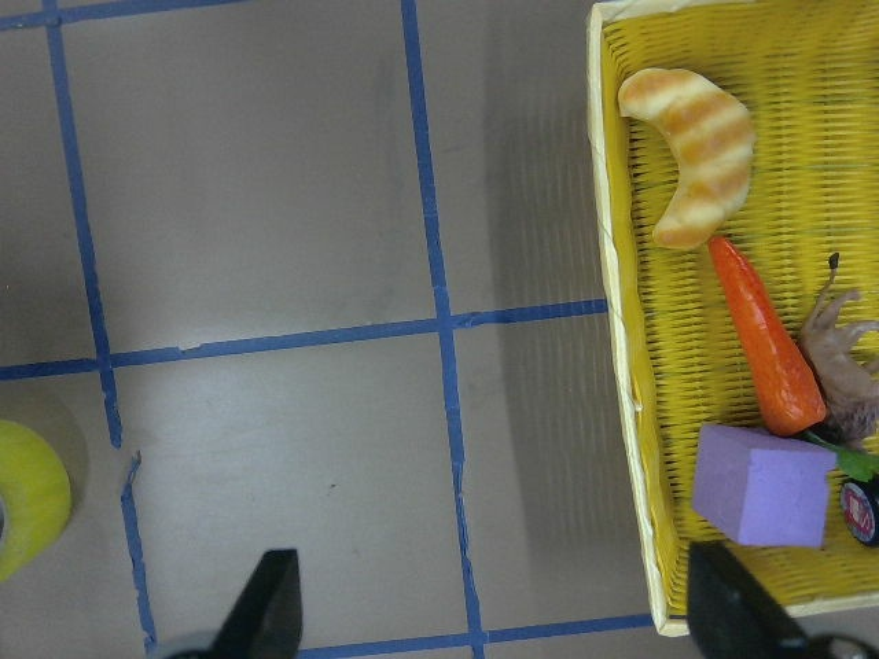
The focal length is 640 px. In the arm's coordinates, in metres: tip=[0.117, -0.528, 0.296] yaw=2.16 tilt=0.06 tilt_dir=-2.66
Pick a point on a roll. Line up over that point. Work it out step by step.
Roll: at (35, 483)
Spot straight below the gripper: (460, 395)
Gap right in the picture ≈ -0.290 m
Gap up in the picture ≈ -0.049 m
Picture right, in the arm's axes = (cos(yaw), sin(yaw)) = (cos(2.16), sin(2.16)) = (-0.556, 0.831)
Picture up, in the arm's axes = (-sin(yaw), cos(yaw)) = (-0.831, -0.556)
Move = gap right × picture right + gap up × picture up = -0.290 × (-0.556, 0.831) + (-0.049) × (-0.831, -0.556) = (0.202, -0.214) m
New position = tip + move = (0.117, -0.528) + (0.202, -0.214) = (0.319, -0.742) m
Distance to move = √(0.202² + (-0.214)²) = 0.294 m
Already lined up (within 0.02 m)? 0.294 ≥ 0.02, so no
